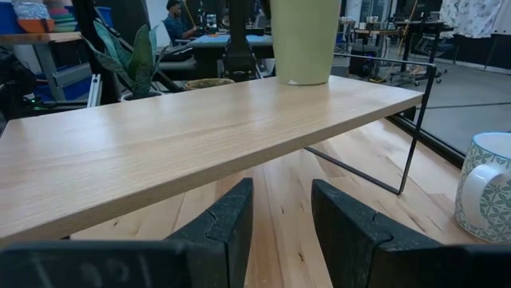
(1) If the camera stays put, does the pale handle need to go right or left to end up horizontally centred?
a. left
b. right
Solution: a
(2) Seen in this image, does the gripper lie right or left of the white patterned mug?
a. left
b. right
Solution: a
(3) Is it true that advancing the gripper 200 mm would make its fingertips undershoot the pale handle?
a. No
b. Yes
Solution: a
